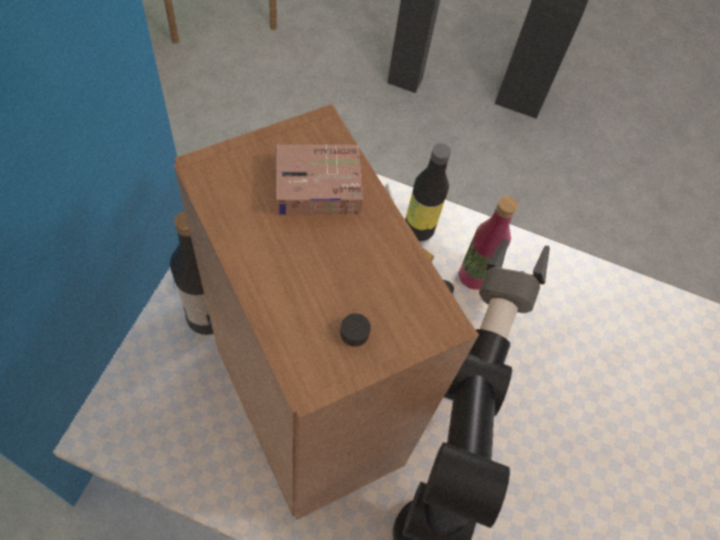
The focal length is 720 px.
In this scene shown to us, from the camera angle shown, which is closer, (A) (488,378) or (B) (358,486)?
(A) (488,378)

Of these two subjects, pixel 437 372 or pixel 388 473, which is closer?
pixel 437 372

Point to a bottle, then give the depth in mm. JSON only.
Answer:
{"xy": [429, 194], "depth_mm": 1214}

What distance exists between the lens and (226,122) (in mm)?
2550

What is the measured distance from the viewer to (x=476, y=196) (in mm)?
2481

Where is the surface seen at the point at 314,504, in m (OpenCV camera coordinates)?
(-0.066, 0.339, 1.039)

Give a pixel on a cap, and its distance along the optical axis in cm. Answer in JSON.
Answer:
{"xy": [355, 329], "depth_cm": 66.5}

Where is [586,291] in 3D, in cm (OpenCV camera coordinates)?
(41.0, 4.0, 131.8)

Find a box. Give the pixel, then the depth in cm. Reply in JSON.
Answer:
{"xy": [317, 179], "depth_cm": 72.8}

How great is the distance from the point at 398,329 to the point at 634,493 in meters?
0.677

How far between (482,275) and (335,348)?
2.073ft

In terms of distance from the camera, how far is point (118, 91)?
1.314 meters

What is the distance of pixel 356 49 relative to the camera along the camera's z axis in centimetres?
277.1

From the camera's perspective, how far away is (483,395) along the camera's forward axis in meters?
0.968

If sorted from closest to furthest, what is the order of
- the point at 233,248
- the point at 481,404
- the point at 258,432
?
1. the point at 233,248
2. the point at 481,404
3. the point at 258,432

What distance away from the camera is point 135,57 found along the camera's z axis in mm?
1326

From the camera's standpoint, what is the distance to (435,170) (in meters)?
1.176

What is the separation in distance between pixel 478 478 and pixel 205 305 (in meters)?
0.510

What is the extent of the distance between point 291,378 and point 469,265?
655 millimetres

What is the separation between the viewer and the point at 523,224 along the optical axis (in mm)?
2441
